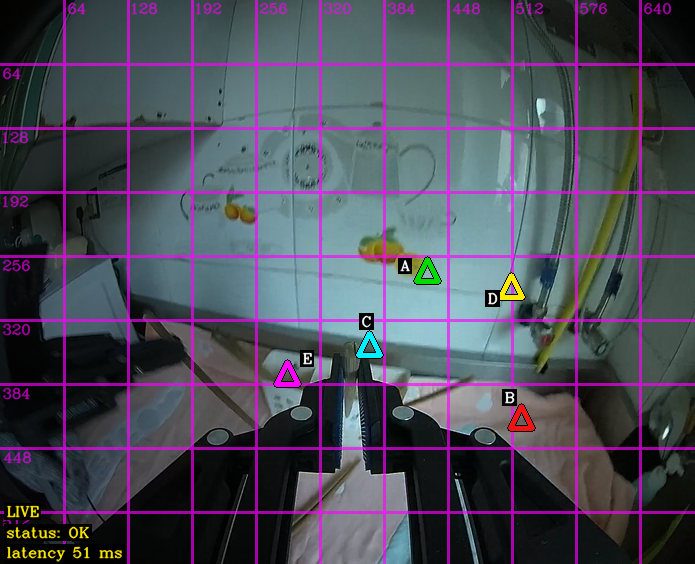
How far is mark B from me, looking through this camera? Roughly 38.0 cm
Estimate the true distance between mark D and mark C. Roughly 25.2 cm
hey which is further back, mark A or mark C Mark C
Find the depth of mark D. Roughly 35.3 cm
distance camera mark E Roughly 37.5 cm
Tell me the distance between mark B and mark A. Roughly 33.4 cm
